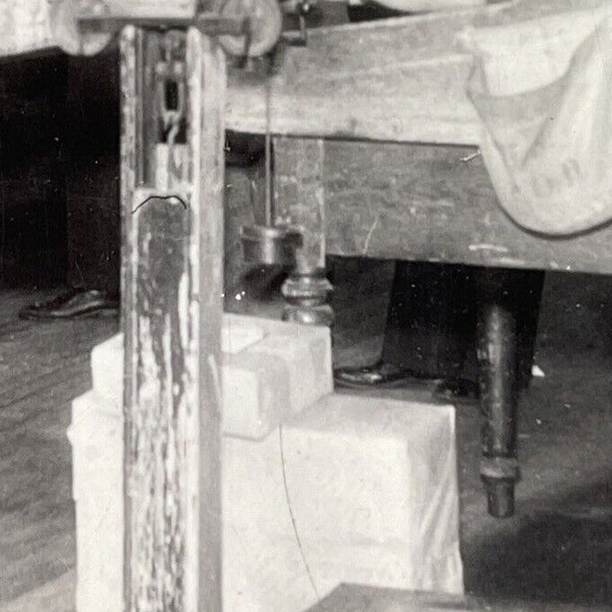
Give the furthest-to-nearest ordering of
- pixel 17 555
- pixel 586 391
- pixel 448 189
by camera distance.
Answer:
pixel 586 391 → pixel 17 555 → pixel 448 189

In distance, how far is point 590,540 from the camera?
4303 millimetres

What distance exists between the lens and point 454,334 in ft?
17.8

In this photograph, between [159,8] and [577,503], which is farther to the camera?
[577,503]

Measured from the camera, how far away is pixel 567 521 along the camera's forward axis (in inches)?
174

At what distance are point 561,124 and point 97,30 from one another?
77 cm

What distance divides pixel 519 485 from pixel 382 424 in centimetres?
134

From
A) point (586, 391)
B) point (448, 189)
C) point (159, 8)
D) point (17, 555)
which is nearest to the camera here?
point (159, 8)

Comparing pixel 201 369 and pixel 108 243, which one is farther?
pixel 108 243

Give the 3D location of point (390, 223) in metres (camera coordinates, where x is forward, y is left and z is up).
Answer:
(3.60, -0.13, 0.13)

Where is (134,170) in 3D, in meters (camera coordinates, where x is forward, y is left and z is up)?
(3.02, 0.23, 0.18)

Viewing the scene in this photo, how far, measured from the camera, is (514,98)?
3.38 m

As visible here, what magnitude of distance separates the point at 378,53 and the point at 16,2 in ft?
10.3

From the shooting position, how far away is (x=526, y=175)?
134 inches

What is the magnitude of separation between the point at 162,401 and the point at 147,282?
163 mm

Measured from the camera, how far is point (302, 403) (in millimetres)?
3488

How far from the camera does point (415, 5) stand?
3604 millimetres

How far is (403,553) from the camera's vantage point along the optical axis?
3386mm

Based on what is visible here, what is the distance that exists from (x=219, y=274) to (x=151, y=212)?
166 millimetres

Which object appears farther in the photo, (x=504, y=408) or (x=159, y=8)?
(x=504, y=408)

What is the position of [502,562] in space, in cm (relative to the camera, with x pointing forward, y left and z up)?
(417, -36, -47)

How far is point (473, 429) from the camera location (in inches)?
203

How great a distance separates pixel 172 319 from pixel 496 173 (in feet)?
2.12
